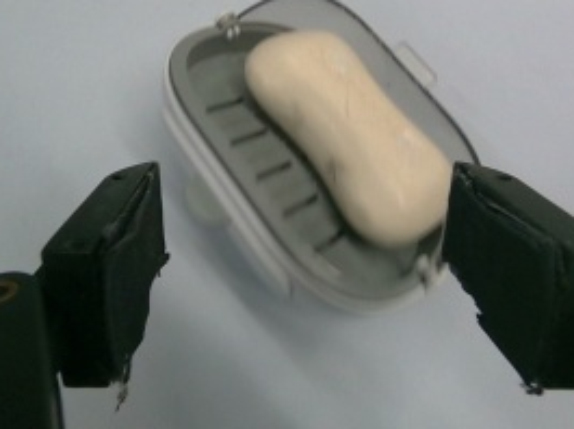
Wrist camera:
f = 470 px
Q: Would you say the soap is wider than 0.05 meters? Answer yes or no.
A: No.
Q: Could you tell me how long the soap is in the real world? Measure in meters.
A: Approximately 0.095 meters.
